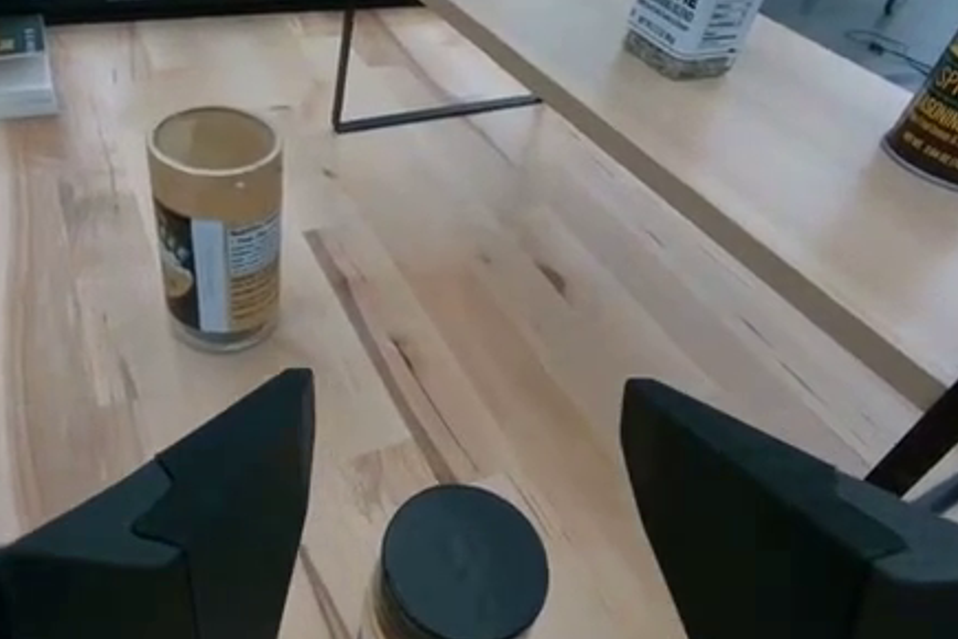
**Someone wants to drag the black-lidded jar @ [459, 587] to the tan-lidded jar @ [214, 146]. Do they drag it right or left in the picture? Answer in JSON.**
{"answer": "left"}

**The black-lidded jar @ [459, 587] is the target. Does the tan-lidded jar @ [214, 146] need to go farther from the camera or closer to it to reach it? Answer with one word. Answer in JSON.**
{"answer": "closer"}

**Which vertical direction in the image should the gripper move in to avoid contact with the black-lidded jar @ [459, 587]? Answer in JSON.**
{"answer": "up"}

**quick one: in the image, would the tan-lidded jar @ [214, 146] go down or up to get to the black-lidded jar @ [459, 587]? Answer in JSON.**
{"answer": "down"}

